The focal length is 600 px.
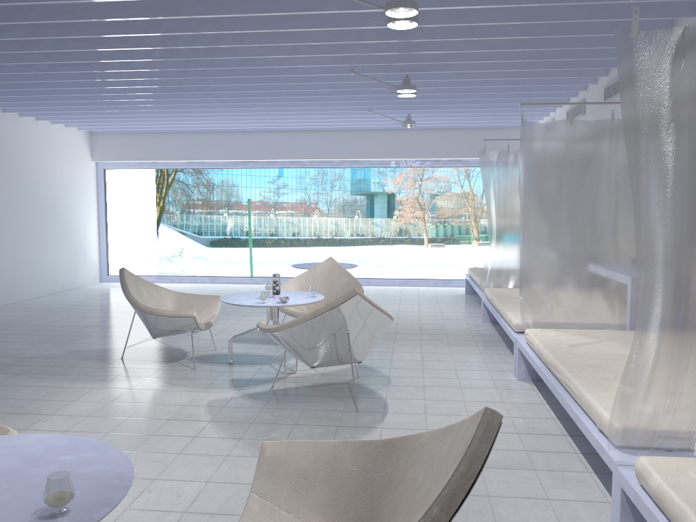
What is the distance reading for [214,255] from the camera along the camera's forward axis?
11.6 m

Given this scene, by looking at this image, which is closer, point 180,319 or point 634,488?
point 634,488

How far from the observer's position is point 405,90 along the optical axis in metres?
5.24

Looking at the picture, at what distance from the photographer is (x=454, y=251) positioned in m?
11.1

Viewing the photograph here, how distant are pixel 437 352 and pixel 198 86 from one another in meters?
3.70

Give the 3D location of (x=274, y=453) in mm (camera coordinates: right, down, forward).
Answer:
(-240, 627, 1969)

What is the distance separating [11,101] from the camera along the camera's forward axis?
696cm

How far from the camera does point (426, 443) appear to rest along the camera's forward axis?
1729mm

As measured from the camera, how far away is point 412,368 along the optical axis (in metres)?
4.70

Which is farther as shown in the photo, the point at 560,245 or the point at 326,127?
the point at 326,127

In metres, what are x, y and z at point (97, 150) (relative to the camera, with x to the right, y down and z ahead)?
(-4.07, -1.79, 9.84)

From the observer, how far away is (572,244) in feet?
14.1

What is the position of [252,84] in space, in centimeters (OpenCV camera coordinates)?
(-99, -183, 629)

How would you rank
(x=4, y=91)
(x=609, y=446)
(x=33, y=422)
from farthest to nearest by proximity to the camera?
(x=4, y=91) → (x=33, y=422) → (x=609, y=446)

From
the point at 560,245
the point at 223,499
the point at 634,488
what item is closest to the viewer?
the point at 634,488

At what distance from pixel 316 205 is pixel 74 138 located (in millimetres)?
4227

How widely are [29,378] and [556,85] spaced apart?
18.3 feet

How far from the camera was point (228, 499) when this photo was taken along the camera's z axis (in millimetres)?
2574

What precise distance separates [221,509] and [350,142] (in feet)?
24.5

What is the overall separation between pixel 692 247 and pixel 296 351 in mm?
2374

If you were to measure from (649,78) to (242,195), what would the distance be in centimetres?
986

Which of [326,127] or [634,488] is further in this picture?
[326,127]

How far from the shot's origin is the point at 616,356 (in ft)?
11.2
